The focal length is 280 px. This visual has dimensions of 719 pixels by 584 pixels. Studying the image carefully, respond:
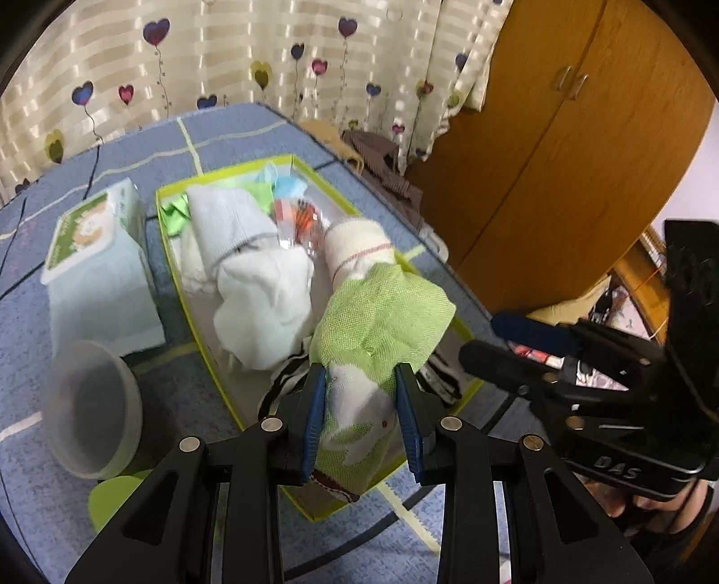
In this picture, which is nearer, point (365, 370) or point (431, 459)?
point (431, 459)

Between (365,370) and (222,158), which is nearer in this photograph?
(365,370)

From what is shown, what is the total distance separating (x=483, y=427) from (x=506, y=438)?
0.03 meters

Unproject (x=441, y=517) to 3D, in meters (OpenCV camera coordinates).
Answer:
(0.054, 0.141, 0.133)

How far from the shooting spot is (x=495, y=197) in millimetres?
787

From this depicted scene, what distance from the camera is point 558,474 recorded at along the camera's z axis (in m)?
0.05

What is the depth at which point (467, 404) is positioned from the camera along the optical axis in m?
0.19

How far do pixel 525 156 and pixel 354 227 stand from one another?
2.562 feet

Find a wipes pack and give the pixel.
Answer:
(97, 265)

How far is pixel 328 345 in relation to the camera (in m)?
0.12

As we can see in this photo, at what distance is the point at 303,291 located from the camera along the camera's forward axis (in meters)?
0.15

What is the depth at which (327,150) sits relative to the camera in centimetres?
32.4

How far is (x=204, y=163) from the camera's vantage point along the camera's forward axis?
0.28m

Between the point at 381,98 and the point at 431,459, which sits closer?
the point at 431,459

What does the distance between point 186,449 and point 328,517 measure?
0.11 m

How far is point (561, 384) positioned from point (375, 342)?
0.277 ft

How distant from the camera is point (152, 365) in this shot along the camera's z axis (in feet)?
0.47

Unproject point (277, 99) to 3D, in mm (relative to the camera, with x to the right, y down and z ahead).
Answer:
(-187, -468, 496)
